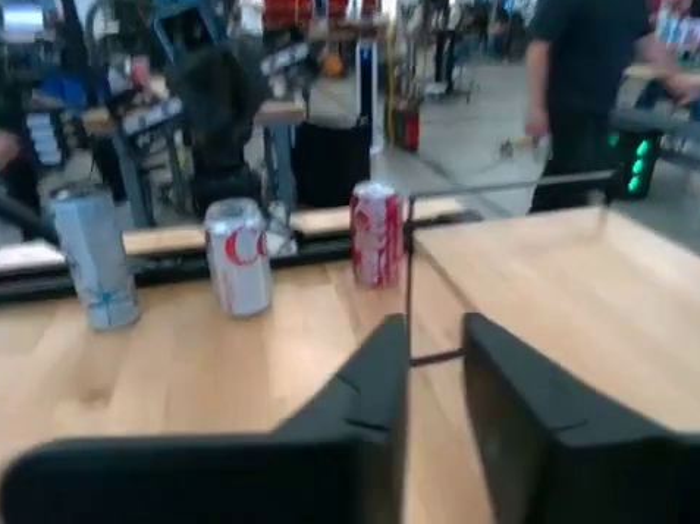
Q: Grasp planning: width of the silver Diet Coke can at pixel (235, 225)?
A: ~2.5 inches
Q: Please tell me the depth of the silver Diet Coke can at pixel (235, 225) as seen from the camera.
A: ~19.4 inches
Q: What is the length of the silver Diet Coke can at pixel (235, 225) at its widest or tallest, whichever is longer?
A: ~5.2 inches
